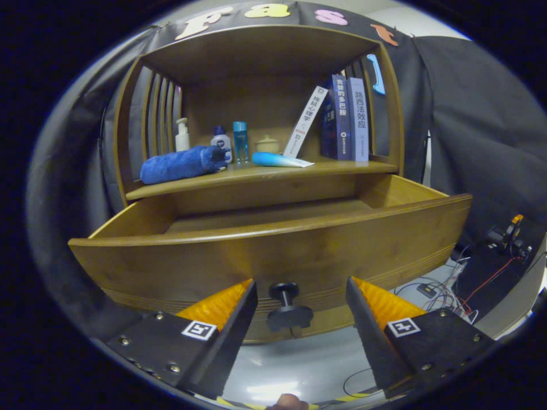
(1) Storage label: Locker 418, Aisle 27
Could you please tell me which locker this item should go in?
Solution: Locker 418
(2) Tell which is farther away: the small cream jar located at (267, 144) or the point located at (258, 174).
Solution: the small cream jar
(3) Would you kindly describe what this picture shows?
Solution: A robot gripper faces a wooden cabinet with an open drawer, and above the drawer is a shelf holding books, bottles, a small jar and a rolled towel.
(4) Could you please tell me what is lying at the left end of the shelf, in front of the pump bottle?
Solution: It is a rolled blue towel.
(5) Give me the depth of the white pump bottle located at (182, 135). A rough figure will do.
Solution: about 47 cm
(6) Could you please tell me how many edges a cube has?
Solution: Twelve edges
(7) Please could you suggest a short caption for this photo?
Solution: Gripper facing an open wooden drawer
